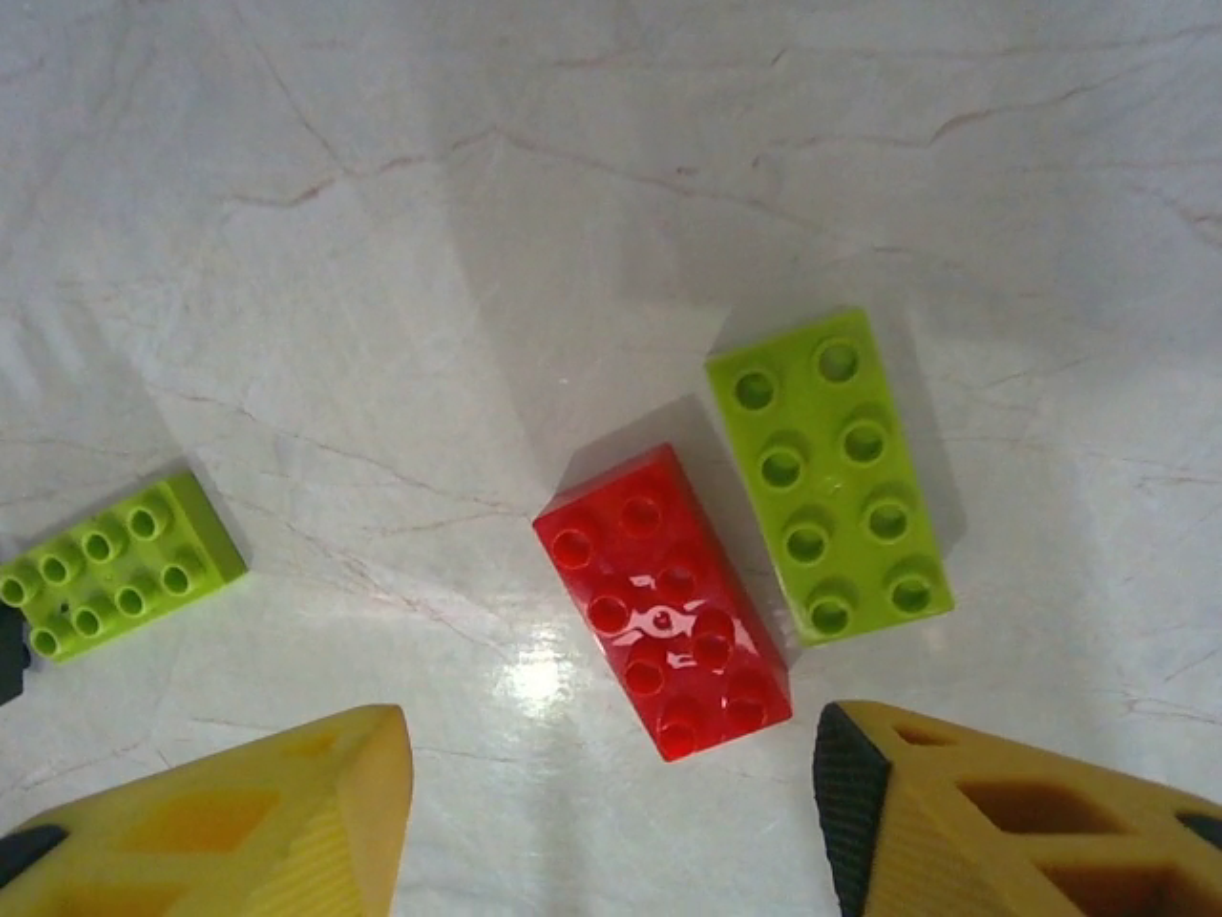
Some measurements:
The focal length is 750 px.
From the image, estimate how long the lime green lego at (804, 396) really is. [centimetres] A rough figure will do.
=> Roughly 6 centimetres at its longest.
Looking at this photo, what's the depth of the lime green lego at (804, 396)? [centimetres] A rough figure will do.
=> 15 centimetres, roughly.
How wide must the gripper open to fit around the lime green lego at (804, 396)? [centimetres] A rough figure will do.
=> 3 centimetres or so.
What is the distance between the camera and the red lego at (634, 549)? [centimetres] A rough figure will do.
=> Roughly 16 centimetres.
